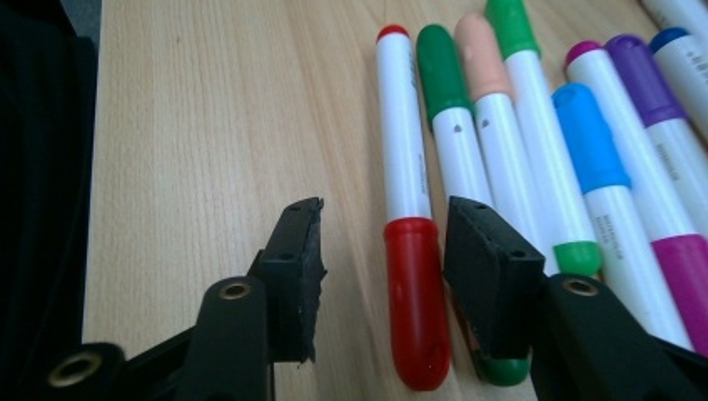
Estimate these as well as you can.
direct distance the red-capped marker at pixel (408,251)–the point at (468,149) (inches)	1.7
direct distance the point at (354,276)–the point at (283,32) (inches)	4.5
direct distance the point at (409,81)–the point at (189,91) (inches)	3.5
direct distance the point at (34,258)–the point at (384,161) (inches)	5.6
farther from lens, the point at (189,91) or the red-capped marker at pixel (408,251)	point at (189,91)
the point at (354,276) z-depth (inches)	4.7
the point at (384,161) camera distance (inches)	5.1
